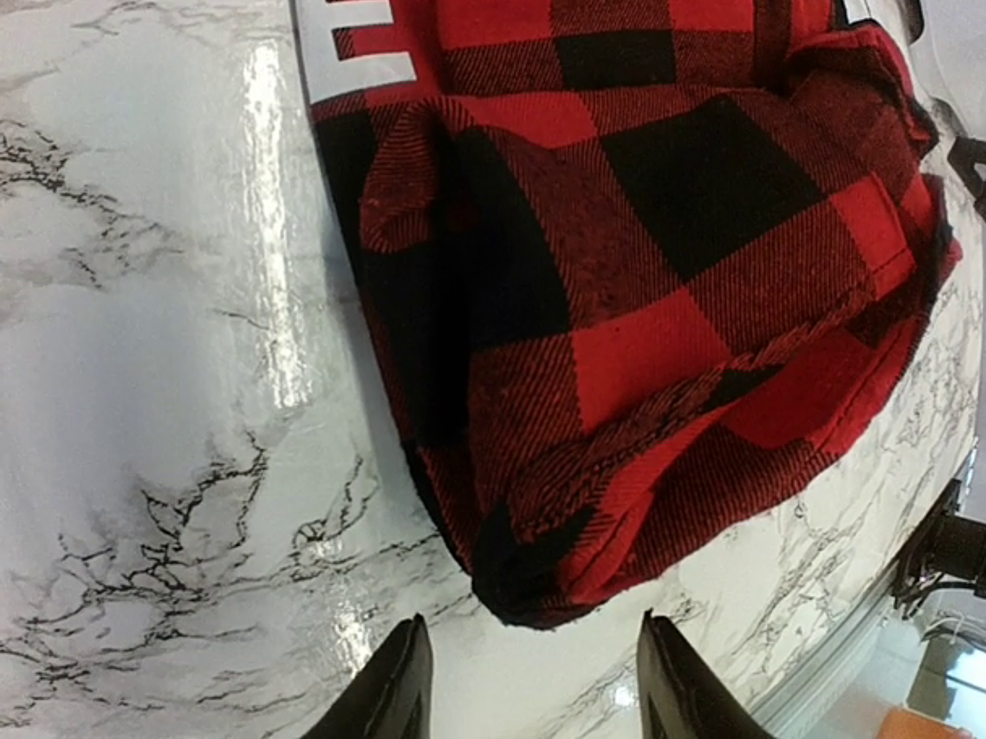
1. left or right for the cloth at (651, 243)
right
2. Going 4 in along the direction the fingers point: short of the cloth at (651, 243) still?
no
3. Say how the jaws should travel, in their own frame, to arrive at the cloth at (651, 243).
0.9 in to the right; 2.5 in up; 1.7 in forward
